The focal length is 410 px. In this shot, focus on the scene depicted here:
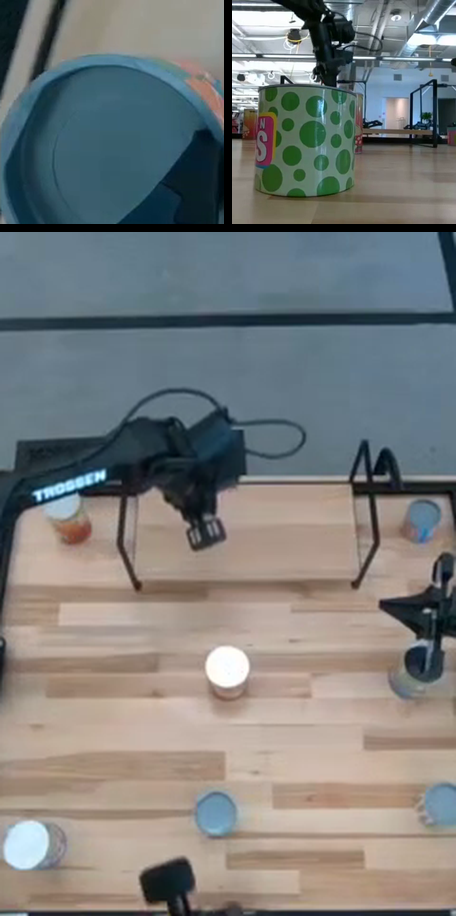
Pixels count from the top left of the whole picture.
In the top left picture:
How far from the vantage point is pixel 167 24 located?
193 millimetres

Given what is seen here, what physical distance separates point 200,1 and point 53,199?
11.2cm

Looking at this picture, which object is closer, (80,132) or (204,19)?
(80,132)

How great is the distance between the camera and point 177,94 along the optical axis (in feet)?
0.36

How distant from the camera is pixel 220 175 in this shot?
0.09m

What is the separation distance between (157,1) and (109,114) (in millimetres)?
94

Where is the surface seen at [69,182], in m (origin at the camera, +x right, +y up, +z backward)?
(-0.012, -0.021, -0.127)

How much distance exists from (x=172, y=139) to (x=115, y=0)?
107 millimetres

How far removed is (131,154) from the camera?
119mm

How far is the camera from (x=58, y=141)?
125 millimetres

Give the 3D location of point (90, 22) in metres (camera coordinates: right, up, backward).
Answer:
(-0.010, 0.045, -0.206)

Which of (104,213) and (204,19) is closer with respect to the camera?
(104,213)

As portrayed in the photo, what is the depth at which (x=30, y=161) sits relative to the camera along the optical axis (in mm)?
128

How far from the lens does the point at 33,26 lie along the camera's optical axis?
0.23m

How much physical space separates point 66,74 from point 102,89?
1.1cm

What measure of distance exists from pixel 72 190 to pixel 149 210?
64 millimetres

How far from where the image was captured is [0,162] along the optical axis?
0.12 metres

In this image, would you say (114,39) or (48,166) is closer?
(48,166)

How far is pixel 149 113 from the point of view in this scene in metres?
0.12

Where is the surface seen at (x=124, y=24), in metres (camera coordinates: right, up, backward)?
(0.006, 0.043, -0.200)
